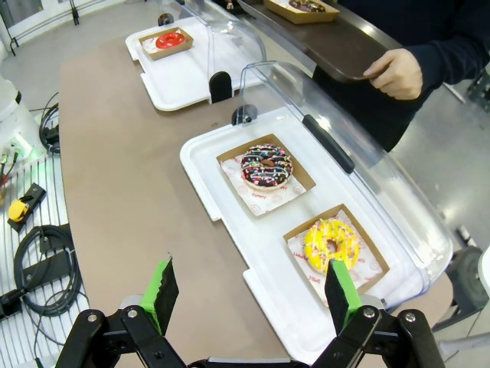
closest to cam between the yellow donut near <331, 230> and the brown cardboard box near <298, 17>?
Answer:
The yellow donut
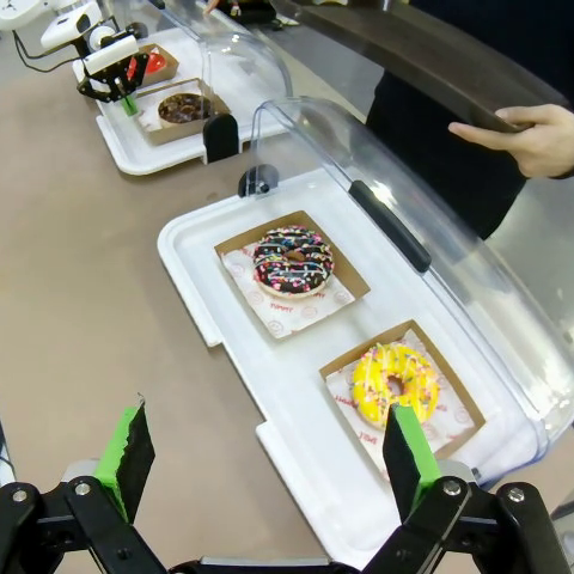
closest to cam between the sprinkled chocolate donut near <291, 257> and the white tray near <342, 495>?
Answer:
The white tray
